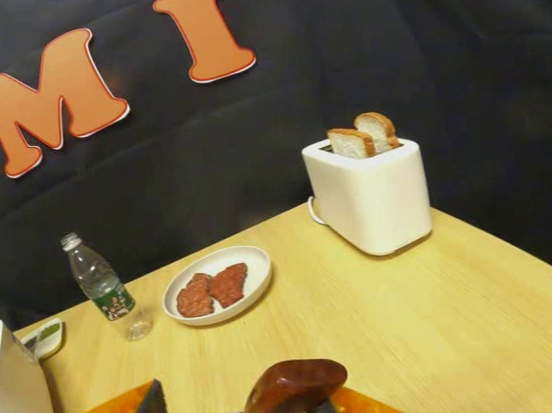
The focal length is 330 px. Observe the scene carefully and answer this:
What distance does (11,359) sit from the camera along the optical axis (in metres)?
0.289

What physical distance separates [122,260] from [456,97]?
990mm

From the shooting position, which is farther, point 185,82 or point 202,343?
point 185,82

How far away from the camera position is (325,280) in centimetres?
45.6

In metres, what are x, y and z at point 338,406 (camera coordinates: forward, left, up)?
(0.104, -0.028, -0.088)

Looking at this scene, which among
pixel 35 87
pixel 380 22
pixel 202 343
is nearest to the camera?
pixel 202 343

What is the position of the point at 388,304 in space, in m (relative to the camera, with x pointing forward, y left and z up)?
(0.362, -0.141, -0.131)

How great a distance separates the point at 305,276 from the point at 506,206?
2.024 feet

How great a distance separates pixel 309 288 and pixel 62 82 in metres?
0.720

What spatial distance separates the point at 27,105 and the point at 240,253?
0.641 metres

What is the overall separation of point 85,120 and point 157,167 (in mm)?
218

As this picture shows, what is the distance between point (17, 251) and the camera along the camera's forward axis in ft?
2.145

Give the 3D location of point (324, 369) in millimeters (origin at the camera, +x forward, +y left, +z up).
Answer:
(110, -21, -71)

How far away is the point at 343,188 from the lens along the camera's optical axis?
1.459 feet

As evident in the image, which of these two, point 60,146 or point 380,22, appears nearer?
point 60,146

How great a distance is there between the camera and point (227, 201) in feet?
2.534

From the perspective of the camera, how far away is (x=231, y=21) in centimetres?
64.7

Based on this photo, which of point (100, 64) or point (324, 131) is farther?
point (324, 131)

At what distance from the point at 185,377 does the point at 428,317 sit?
1.014ft

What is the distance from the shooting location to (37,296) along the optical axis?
70.4cm

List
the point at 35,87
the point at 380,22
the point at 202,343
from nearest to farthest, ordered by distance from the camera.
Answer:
the point at 202,343 → the point at 35,87 → the point at 380,22

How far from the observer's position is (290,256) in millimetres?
558

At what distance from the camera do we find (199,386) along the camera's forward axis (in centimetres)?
32.5
